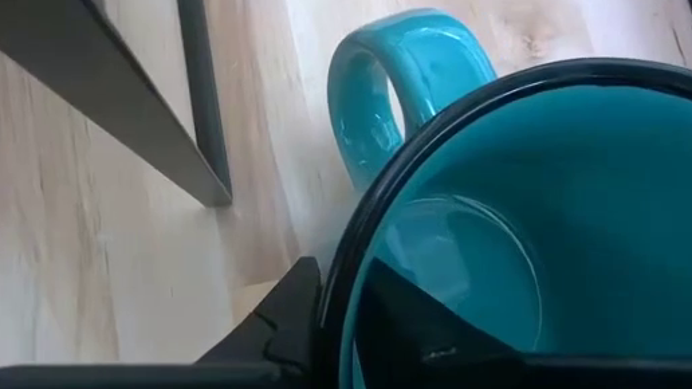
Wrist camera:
Between the handle at (417, 48) and the teal mug at (534, 209), which would min() with key set to pixel x return, the handle at (417, 48) or the teal mug at (534, 209)? Return JSON.
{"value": "the handle"}

Should someone push the teal mug at (534, 209) rightward, as the camera sees it, to bring it within the gripper's reach? Return JSON.
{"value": "no"}

